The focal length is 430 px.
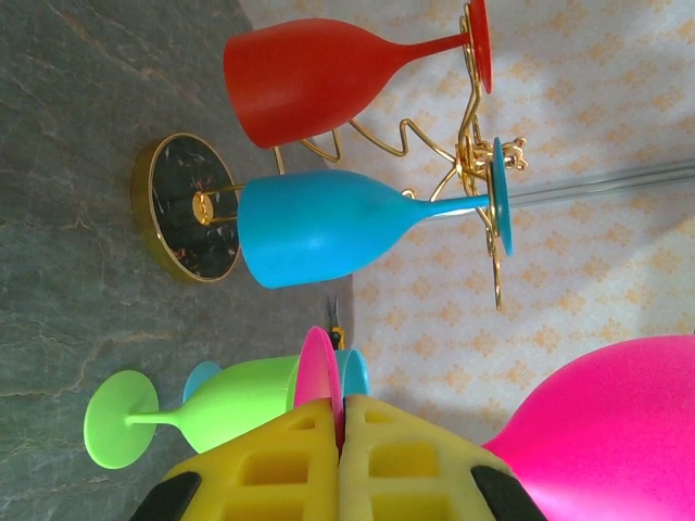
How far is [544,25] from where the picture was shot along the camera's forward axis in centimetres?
65.8

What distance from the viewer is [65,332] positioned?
1.001ft

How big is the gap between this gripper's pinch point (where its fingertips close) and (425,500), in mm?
37

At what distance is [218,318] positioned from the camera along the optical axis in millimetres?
486

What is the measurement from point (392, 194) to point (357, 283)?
2.591 ft

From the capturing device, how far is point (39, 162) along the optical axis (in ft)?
0.99

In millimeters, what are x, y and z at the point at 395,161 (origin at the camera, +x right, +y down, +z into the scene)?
(118, -222, 944)

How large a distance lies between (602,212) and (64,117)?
3.295 feet

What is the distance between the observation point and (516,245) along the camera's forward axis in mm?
976

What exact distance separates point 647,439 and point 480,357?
83.6 centimetres

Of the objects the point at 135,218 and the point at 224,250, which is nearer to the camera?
the point at 135,218

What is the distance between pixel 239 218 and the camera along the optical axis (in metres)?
0.28

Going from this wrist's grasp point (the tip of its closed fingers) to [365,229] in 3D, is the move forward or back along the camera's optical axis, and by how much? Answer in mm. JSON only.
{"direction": "forward", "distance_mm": 176}

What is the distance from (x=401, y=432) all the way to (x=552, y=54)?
804mm

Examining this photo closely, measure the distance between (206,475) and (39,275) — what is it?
0.30 m

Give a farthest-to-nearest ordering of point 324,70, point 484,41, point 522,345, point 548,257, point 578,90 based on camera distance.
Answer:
point 548,257 → point 522,345 → point 578,90 → point 324,70 → point 484,41

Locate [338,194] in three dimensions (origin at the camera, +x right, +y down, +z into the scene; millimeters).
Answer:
(-2, -42, 271)

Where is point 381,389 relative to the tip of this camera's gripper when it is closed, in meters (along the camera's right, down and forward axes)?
(0.084, 0.241, 0.829)

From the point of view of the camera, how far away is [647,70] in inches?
28.32

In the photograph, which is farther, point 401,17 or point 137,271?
point 401,17

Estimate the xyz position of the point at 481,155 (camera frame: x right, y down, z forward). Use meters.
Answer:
(0.119, -0.090, 0.363)

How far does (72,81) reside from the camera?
0.34 m

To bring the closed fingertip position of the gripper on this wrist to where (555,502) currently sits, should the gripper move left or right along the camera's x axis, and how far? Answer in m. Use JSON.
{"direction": "right", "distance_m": 0.049}

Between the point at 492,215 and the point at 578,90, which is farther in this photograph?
the point at 578,90

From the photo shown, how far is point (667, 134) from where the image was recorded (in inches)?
33.17

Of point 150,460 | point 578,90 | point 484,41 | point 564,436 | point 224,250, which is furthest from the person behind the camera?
point 578,90

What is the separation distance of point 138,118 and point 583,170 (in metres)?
0.92
